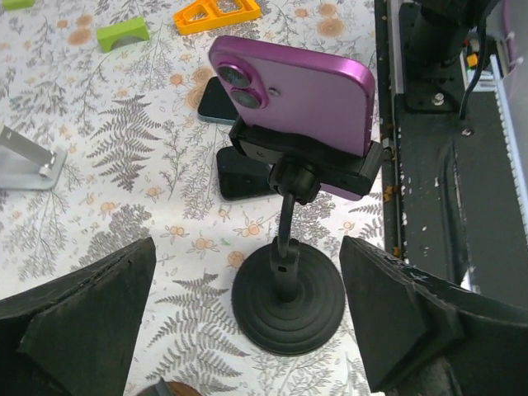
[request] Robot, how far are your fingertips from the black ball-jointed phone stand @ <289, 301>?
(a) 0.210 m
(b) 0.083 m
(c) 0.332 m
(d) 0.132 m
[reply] (a)
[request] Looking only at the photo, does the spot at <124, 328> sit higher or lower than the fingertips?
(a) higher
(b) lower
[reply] (b)
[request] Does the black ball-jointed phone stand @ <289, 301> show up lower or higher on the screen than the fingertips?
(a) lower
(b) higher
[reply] (a)
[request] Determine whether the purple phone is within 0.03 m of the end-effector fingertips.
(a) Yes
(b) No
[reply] (b)
